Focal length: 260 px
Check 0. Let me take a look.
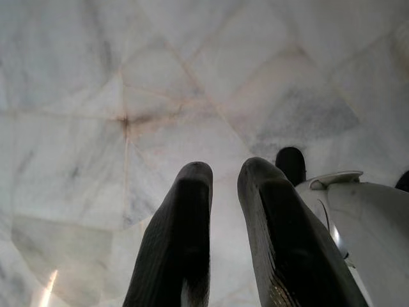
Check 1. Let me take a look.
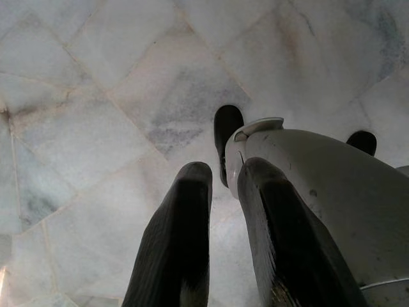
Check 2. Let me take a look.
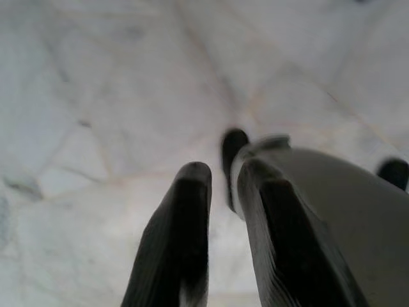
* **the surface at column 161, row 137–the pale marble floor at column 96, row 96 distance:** 19.9 cm
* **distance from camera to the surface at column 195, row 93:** 63.5 cm
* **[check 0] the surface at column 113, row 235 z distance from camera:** 75.5 cm
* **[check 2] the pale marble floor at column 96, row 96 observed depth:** 66.0 cm
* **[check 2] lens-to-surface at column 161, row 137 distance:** 65.1 cm
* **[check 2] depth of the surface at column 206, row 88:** 63.2 cm
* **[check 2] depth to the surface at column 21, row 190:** 70.2 cm
